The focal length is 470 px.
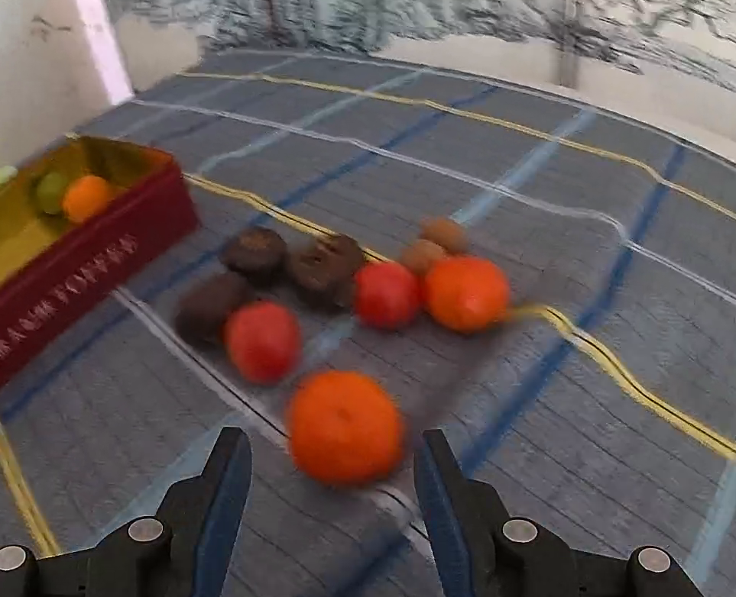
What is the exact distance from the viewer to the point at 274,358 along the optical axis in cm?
19.1

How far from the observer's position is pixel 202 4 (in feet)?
2.442

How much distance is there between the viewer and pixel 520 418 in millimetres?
180

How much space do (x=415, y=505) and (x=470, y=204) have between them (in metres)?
0.202

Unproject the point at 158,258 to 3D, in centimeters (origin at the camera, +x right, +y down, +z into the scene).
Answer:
(-13.3, -2.7, 27.9)

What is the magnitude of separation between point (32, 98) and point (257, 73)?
71.7 cm

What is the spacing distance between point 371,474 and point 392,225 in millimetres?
168

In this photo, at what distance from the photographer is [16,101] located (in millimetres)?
805

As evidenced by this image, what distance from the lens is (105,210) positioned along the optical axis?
0.777 ft

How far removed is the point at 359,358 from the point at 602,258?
15.1 centimetres

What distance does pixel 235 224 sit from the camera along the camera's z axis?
0.297 m

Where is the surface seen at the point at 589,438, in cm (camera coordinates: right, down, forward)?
(9.1, 5.6, 17.1)

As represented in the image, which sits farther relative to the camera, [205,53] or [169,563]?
[205,53]

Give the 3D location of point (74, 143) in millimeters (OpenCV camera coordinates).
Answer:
(-258, -142, 345)

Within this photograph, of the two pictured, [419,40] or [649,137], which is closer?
[649,137]

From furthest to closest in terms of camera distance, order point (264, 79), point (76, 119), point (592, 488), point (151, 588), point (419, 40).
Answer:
1. point (76, 119)
2. point (419, 40)
3. point (264, 79)
4. point (592, 488)
5. point (151, 588)

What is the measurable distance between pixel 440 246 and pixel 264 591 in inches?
6.90

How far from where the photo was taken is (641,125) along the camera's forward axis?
1.305ft

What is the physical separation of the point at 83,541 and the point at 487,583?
0.167 metres

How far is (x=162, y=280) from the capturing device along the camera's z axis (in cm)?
26.2

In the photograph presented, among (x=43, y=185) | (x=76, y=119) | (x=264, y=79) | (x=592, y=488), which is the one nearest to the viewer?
(x=592, y=488)

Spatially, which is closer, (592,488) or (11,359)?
(592,488)

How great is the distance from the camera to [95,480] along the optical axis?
167 mm
